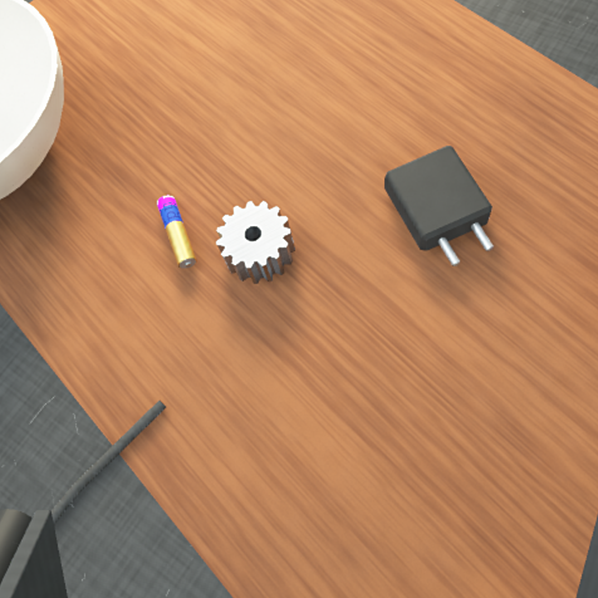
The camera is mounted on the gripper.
**How far would I have to move to get from the gear near <261, 251> to the point at <165, 353> in a straight line?
a. 7.4 centimeters b. 5.1 centimeters c. 10.9 centimeters**
a

**depth of the charger near <439, 201>
a. 48.7 centimeters b. 34.3 centimeters c. 24.2 centimeters**
b

**Would you say the battery near <176, 233> lies more than 20 centimeters from where the camera is?
a. Yes b. No**
a

**Can you tell how far the gear near <261, 251> is from the camera?
a. 20.1 centimeters b. 34.0 centimeters**
b

**How far into the scene is the point at <196, 368>, counting from the camera?
a. 34.2 centimeters b. 18.6 centimeters**
a

**depth from camera for the point at <175, 181>
a. 20.0 centimeters b. 39.0 centimeters**
b

**Is the point at <402, 201> less than 70 centimeters out from the lens?
a. Yes b. No**
a

